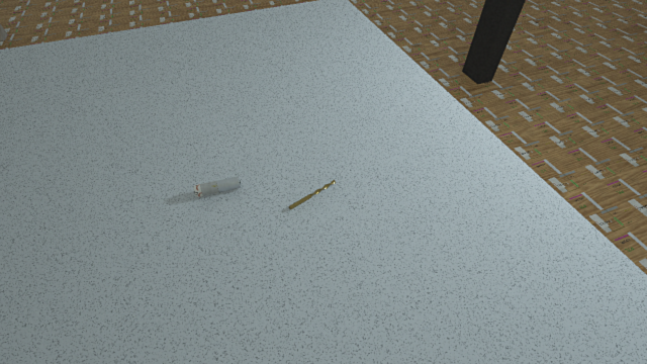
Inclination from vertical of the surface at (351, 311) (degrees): 90 deg
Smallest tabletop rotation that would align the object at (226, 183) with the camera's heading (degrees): 74 deg
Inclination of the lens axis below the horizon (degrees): 49 deg
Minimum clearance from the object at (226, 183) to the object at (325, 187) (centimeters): 8.2 cm
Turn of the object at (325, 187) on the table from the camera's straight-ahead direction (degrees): 52 deg
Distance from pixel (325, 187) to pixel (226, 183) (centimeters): 14.6 cm
